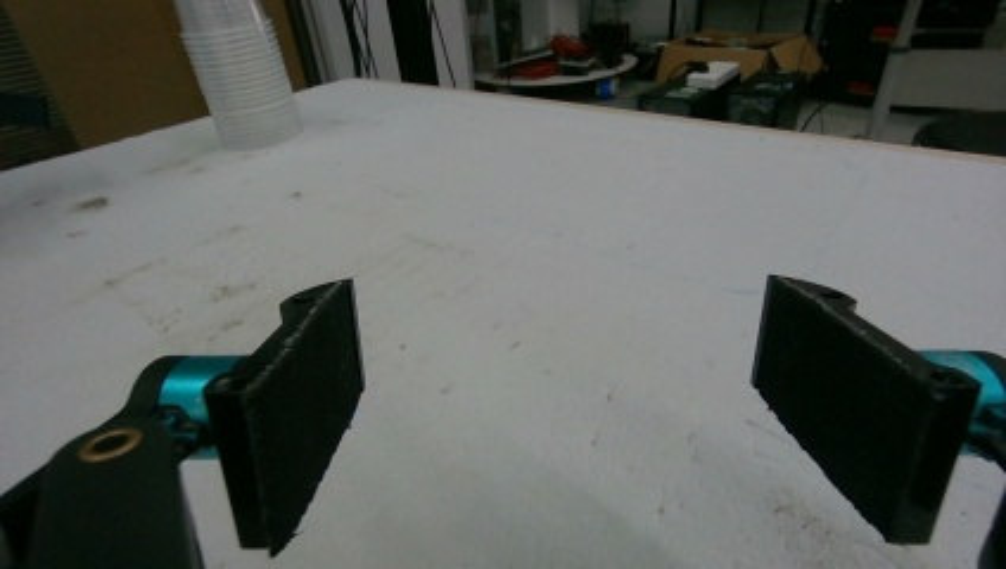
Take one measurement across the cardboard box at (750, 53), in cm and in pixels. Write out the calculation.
True size ≈ 65.6 cm
Edge pixels: (662, 57), (818, 50)
Size in pixels = √((818 − 662)² + (57 − 50)²) = 156 px
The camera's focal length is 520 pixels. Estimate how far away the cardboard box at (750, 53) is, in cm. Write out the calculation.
Depth = focal length × true size / size in pixels = 520 × 65.6 / 156 = 218.7 cm
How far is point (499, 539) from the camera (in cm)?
13.5
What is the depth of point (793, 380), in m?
0.09
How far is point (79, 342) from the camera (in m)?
0.23
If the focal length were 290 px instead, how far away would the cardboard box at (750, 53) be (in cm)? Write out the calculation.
Depth = focal length × true size / size in pixels = 290 × 65.6 / 156 = 121.9 cm
